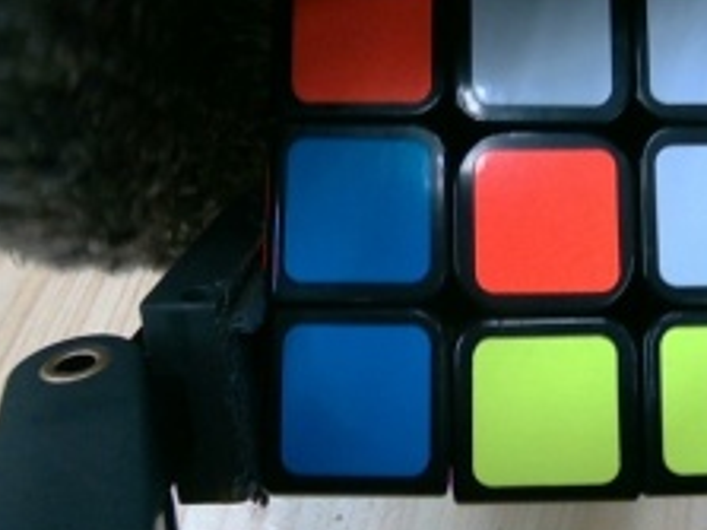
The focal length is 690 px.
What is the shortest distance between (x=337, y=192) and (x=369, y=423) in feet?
0.087

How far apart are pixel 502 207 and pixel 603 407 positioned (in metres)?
0.025

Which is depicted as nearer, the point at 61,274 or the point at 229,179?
the point at 229,179

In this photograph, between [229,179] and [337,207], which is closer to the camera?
[337,207]

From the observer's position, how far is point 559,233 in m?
0.076

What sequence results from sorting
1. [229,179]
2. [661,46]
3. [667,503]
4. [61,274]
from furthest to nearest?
[61,274] → [667,503] → [229,179] → [661,46]

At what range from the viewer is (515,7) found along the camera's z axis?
0.077 meters

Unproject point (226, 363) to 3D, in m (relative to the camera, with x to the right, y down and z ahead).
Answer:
(-0.013, 0.010, 0.077)

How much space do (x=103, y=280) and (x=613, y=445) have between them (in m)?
0.218

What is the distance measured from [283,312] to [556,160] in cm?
3.6

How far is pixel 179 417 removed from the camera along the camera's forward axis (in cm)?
8.0

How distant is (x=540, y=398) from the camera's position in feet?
0.247

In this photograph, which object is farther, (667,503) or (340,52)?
(667,503)

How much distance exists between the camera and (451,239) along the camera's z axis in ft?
0.261

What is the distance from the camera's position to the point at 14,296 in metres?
0.269

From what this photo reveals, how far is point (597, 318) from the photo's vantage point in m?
0.075

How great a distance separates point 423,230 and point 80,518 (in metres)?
0.043

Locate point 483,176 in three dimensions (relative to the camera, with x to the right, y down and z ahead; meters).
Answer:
(0.015, -0.010, 0.078)

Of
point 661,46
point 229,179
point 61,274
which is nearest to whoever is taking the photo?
point 661,46

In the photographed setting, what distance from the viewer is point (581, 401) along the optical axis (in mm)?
75

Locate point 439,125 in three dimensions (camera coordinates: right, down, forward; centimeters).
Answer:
(1.0, -1.6, 8.0)

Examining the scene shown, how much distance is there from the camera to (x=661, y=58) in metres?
0.074
